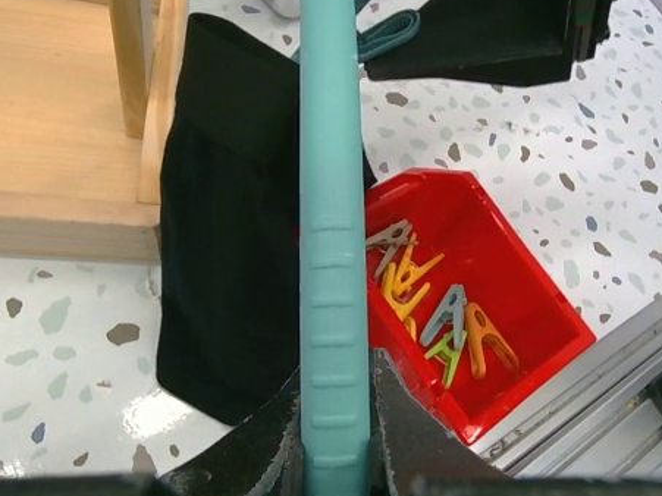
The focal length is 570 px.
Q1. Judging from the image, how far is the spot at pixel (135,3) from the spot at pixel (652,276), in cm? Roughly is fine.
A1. 46 cm

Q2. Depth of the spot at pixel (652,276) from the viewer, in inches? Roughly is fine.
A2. 19 in

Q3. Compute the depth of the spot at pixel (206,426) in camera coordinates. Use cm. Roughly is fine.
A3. 35 cm

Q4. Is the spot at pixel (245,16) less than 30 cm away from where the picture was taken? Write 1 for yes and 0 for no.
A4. 0

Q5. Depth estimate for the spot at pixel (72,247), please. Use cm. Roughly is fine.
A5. 37 cm

